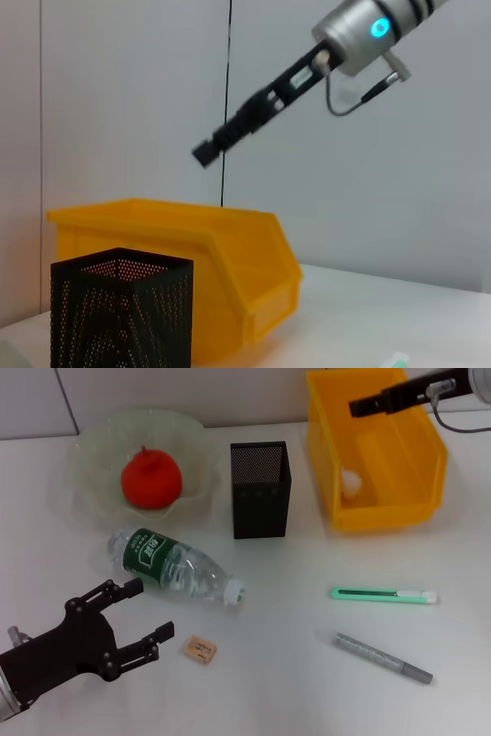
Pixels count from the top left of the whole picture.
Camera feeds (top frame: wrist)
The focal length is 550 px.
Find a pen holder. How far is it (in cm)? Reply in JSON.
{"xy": [121, 337], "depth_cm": 34.3}
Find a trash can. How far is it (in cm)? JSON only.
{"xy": [219, 271], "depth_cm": 44.7}
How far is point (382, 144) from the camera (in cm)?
80.9
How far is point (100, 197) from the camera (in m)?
0.67
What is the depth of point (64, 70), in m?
0.60
